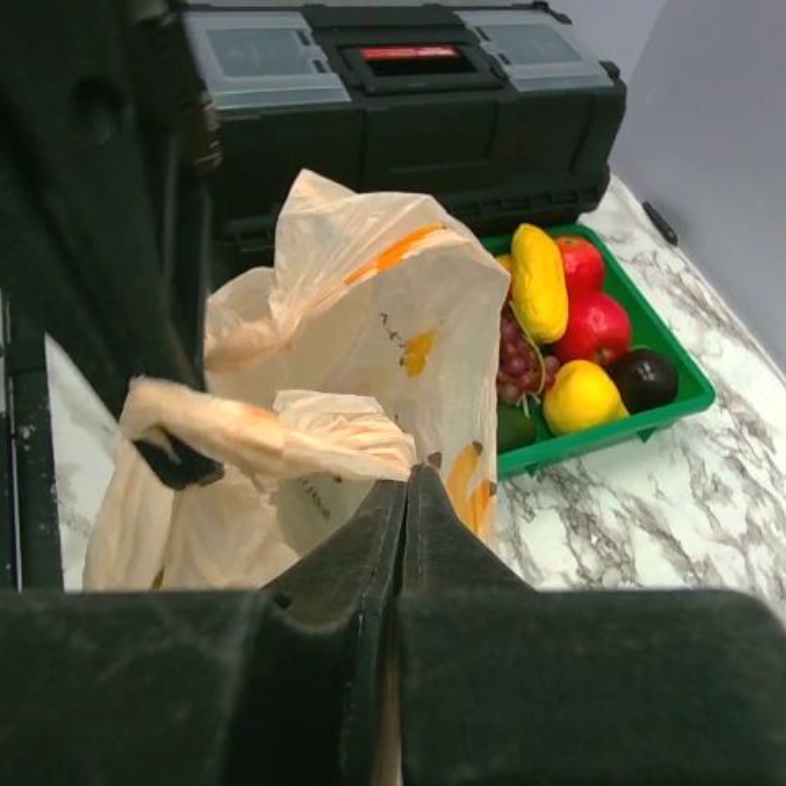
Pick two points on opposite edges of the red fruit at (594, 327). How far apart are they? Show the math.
Actual size ≈ 6.3 cm
Edge pixels: (566, 326), (630, 329)
Size in the image = √((630 − 566)² + (329 − 326)²) = 64 px
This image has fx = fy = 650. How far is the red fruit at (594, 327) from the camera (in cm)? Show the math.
Distance = focal length × actual size / size in the image = 650 × 6.3 / 64 = 64.0 cm
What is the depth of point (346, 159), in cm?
51.7
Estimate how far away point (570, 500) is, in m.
0.56
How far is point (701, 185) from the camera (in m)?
0.77
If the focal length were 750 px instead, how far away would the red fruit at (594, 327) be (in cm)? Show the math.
Distance = focal length × actual size / size in the image = 750 × 6.3 / 64 = 73.8 cm
